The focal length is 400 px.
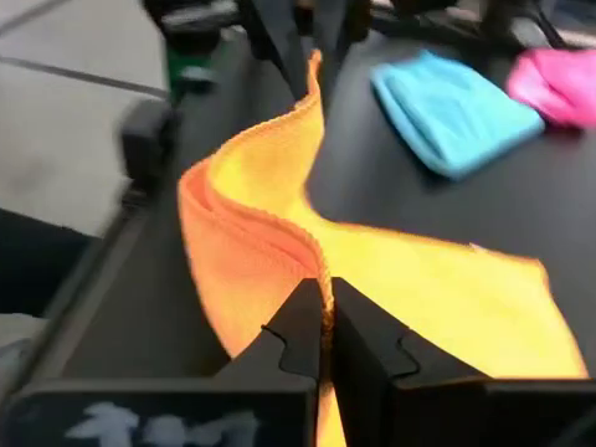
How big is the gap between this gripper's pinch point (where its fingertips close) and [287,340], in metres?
0.041

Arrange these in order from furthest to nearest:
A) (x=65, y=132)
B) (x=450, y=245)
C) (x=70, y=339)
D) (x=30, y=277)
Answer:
(x=65, y=132) > (x=30, y=277) > (x=450, y=245) > (x=70, y=339)

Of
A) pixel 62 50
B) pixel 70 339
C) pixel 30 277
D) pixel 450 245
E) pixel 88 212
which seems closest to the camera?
pixel 70 339

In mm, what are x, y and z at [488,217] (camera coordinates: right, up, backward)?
(163, 5, -351)

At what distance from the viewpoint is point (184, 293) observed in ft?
0.807

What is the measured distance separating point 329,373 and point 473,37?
2.247ft

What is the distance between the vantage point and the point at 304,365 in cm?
6.1

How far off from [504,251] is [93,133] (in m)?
1.648

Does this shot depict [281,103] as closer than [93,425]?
No

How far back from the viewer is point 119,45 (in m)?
2.124

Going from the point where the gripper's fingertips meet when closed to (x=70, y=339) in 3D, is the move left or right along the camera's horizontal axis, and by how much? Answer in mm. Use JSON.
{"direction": "left", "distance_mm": 131}

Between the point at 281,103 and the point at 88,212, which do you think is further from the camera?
the point at 88,212

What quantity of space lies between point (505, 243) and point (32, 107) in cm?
190.8

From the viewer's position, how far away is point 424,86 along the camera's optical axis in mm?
470

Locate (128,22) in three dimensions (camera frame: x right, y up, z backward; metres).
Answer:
(-1.003, 1.185, -2.325)

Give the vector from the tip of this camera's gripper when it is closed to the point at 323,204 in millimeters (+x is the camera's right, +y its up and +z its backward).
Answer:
(14, 34, -214)

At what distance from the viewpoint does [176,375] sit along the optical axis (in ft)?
0.693

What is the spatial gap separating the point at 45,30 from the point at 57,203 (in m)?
1.391

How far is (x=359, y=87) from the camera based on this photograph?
1.551 feet

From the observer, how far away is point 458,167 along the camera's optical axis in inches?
14.55

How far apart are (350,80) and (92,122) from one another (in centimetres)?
149.6

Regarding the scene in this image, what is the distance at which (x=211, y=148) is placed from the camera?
34.6 cm

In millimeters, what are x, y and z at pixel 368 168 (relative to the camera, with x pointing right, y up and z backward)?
(63, 50, -367)

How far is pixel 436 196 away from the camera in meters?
0.357

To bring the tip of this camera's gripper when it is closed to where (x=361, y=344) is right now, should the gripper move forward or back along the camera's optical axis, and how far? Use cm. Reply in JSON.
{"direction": "back", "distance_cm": 3.9}

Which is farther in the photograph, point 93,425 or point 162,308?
point 162,308

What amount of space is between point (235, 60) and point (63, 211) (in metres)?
1.086
